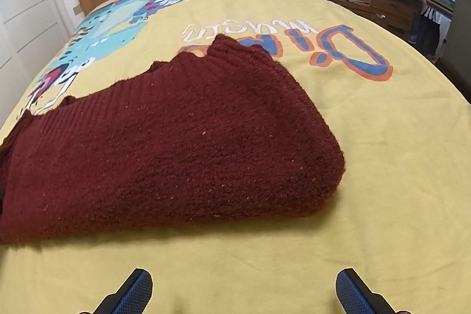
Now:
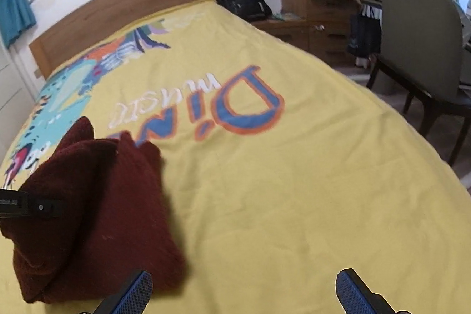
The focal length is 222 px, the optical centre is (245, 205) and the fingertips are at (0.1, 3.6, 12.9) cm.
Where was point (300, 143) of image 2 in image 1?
[417, 103]
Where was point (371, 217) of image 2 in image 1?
out of view
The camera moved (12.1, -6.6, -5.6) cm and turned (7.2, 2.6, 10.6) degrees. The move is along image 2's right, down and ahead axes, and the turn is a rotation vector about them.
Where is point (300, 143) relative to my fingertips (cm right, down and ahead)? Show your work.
Match in image 1: (417, 103)
Lens distortion: too large to triangulate
Estimated depth ≈ 29.4 cm
Right of the camera ≈ 7.6 cm
Down from the camera ≈ -8.7 cm
From the fingertips = (right, down, depth) - fingertips = (7.6, -8.7, 29.4) - (0.1, 3.6, 12.9) = (7.5, -12.3, 16.5) cm
If I closed now, would that point be between the fingertips? no
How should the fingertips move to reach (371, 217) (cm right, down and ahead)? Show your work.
Match in image 1: out of view, so can't triangulate
Estimated depth ≈ 22.5 cm
Right of the camera ≈ 14.5 cm
Down from the camera ≈ 1.3 cm
From the fingertips = (right, down, depth) - fingertips = (14.5, 1.3, 22.5) - (0.1, 3.6, 12.9) = (14.4, -2.3, 9.6) cm
If I closed now, would that point be between the fingertips? no
